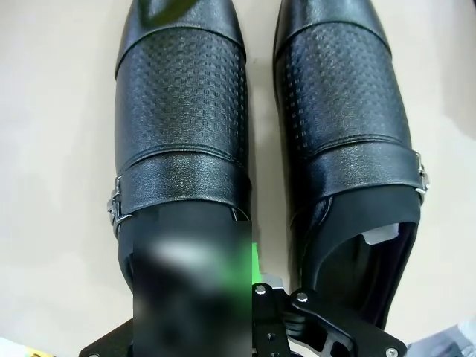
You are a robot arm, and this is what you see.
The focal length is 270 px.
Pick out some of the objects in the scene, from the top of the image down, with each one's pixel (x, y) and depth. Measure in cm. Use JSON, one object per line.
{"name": "black leather shoe", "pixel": [181, 119], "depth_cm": 12.2}
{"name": "black leather shoe", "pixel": [357, 186], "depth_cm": 11.1}

